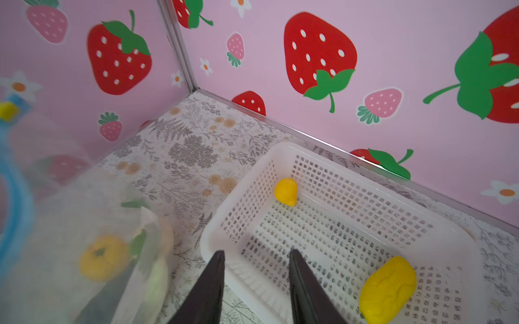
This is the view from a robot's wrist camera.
Question: The yellow fruit at (285, 191) less wide than 2.6 in?
Answer: Yes.

Question: distance camera the white perforated basket
Answer: 15.4 in.

Question: Measure the straight-line distance from the yellow vegetable at (388, 289) to the white perforated basket at (350, 225).
Answer: 4.8 in.

